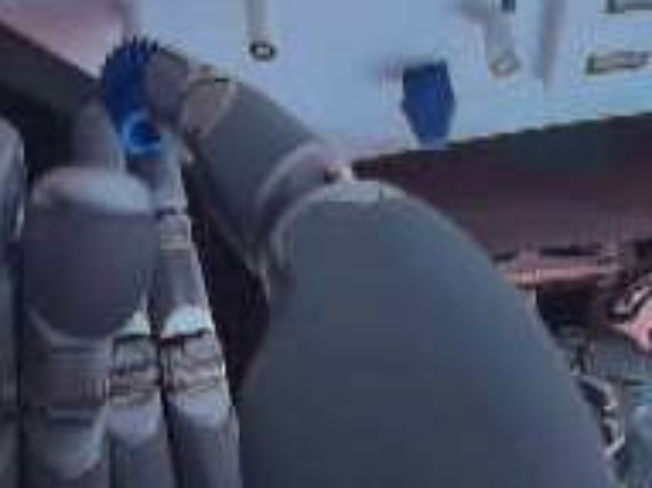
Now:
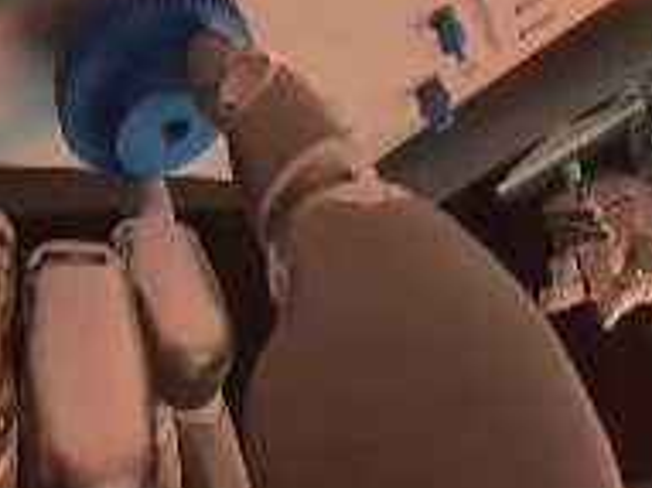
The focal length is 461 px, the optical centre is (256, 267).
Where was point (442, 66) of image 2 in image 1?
[457, 50]
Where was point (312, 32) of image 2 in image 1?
out of view
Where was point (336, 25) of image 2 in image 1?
out of view
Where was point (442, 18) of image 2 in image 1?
out of view
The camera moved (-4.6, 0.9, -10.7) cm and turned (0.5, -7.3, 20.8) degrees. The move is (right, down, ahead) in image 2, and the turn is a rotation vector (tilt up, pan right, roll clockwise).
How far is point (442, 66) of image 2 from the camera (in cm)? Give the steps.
In image 1: (457, 50)
Lens distortion: too large to triangulate
Estimated depth ≈ 24.8 cm
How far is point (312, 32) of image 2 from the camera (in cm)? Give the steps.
In image 1: out of view, so can't triangulate
Estimated depth ≈ 17.0 cm
